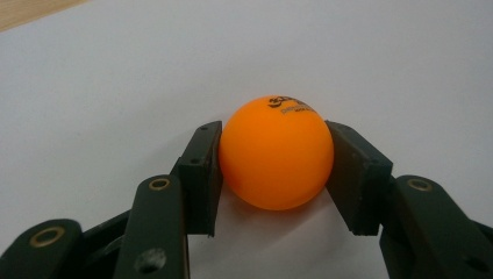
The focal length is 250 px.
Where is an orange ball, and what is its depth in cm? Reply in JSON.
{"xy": [276, 145], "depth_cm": 6.6}
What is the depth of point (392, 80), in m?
0.13
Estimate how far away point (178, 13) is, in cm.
16.2
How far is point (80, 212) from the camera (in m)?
0.10
